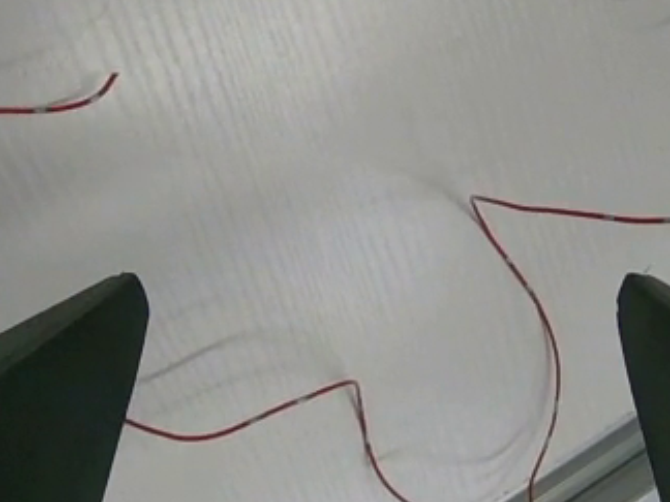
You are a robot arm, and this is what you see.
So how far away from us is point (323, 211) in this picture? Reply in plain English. Looks like 26.8cm.
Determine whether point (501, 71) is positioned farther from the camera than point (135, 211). Yes
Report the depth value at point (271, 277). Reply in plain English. 26.6cm from the camera.
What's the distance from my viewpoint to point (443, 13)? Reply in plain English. 27.0cm or so.
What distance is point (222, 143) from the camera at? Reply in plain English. About 25.0cm from the camera.
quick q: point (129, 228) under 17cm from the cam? No
